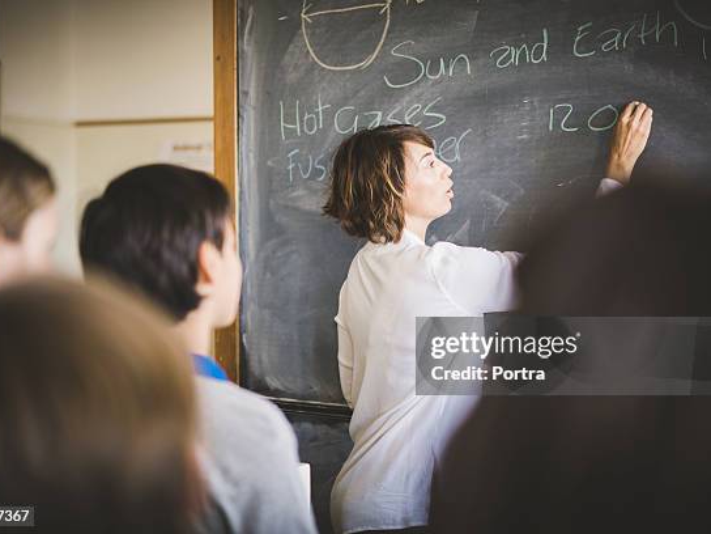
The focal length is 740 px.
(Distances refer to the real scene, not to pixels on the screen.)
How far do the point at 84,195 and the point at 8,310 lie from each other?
8.40 feet

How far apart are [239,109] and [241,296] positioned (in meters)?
0.60

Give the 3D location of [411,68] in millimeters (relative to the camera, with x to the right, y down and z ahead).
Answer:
(158, -563, 2102)

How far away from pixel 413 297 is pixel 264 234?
32.2 inches

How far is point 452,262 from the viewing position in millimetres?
1687

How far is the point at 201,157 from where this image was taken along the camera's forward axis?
2632mm

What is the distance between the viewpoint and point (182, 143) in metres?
2.67

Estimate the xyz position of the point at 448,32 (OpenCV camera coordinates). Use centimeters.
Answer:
(26, -65, 205)

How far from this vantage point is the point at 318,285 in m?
2.27

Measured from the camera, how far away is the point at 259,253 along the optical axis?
2.36 meters

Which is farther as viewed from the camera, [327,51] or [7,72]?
[7,72]

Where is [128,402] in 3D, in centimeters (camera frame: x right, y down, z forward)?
(-16, 10, 52)

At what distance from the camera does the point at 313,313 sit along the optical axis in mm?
2289

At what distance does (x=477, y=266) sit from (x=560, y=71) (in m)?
0.59

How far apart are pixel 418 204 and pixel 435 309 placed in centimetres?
29

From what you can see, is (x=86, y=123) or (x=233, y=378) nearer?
(x=233, y=378)

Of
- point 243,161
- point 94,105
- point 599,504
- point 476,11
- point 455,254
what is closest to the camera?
point 599,504

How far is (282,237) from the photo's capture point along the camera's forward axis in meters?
2.32

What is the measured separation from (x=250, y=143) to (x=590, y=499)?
193 centimetres

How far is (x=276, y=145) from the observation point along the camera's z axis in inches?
91.2

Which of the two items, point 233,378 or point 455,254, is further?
point 233,378

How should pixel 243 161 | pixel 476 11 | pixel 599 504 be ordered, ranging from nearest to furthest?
1. pixel 599 504
2. pixel 476 11
3. pixel 243 161

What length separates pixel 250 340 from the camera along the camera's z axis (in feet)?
7.86
